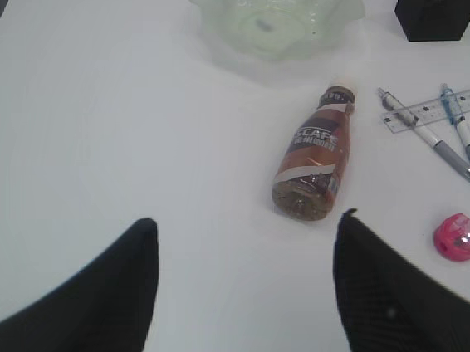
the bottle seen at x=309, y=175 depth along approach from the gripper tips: 218 mm
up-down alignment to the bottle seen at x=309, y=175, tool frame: 84 mm down
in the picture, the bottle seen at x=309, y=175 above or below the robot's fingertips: above
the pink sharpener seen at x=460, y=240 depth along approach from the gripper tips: 207 mm
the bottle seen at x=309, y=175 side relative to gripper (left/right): right
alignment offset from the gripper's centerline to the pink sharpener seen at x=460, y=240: 191 mm to the right / 141 mm down
